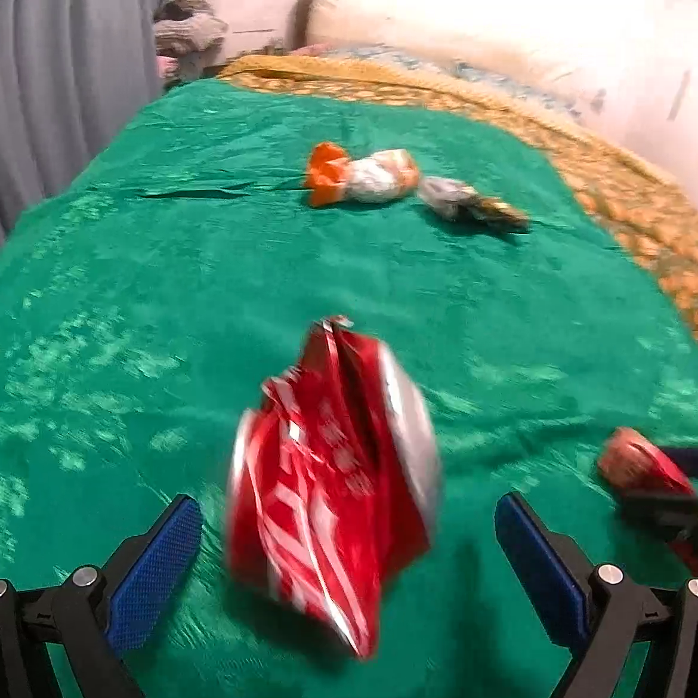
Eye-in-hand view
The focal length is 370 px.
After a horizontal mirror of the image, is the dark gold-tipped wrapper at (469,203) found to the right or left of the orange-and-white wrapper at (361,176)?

left

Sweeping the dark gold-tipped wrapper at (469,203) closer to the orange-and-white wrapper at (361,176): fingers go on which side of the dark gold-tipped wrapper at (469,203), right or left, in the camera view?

right

